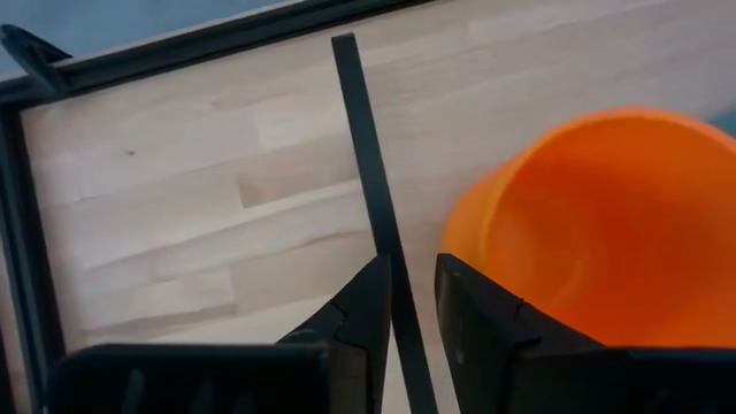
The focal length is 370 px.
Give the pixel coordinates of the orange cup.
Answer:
(587, 224)

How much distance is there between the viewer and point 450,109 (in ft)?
0.62

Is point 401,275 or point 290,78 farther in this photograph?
point 290,78

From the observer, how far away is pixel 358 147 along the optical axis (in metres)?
0.16

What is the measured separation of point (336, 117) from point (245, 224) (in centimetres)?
12.7

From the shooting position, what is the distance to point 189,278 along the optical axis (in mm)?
335

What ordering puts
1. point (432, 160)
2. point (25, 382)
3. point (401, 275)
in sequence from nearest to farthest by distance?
point (401, 275) < point (432, 160) < point (25, 382)

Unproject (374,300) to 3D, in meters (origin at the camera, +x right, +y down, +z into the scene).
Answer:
(0.001, 0.019, 0.077)

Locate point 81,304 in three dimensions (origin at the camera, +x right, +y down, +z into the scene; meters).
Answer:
(-0.265, 0.086, 0.337)

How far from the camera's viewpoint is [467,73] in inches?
7.51

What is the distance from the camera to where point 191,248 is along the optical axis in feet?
1.10

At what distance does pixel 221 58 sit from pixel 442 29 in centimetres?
20.5

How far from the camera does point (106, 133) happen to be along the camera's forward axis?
0.34 meters

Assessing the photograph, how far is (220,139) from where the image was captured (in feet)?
1.11

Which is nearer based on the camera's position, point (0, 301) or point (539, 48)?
point (539, 48)

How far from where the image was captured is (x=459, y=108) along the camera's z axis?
0.19 meters

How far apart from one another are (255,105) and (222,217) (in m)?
0.11

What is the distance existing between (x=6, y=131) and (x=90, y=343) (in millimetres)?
207
